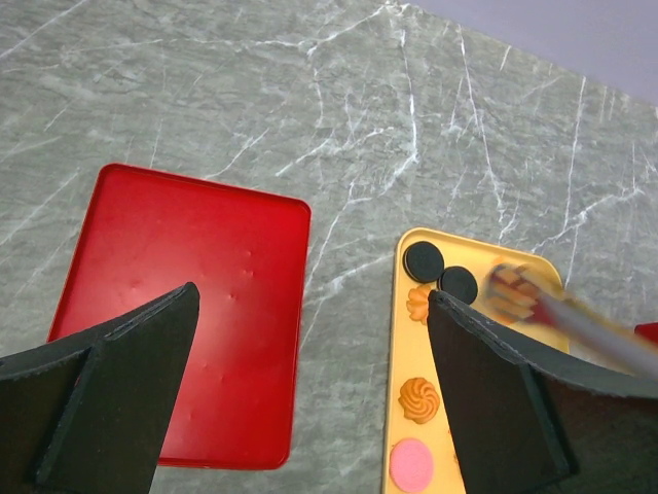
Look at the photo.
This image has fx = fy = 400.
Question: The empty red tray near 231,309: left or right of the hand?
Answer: In the photo, the empty red tray near 231,309 is found to the left of the gripper.

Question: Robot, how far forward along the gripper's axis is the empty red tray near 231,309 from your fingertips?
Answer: The remaining forward travel before the fingers are even with the empty red tray near 231,309 is 10.9 cm.

